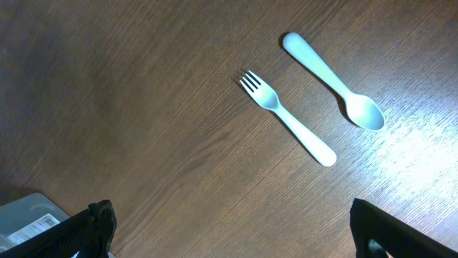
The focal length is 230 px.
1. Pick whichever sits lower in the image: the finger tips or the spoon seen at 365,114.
In the image, the finger tips appear lower than the spoon seen at 365,114.
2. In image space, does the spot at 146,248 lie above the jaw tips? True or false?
False.
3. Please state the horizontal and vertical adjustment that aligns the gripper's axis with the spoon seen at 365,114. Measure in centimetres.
You'd move 16.9cm right and 3.1cm down.
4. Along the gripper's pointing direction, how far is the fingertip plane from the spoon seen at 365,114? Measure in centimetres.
About 19.5cm along the axis.
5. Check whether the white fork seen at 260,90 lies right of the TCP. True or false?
True
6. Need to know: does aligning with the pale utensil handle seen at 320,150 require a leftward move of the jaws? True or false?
False
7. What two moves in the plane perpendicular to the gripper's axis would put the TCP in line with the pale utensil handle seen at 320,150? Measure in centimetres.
It's 11.8cm right and 7.8cm down.
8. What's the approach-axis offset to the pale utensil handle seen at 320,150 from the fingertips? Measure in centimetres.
About 18.6cm along the axis.
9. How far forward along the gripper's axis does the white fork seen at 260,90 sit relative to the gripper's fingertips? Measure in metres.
Approximately 0.213m.
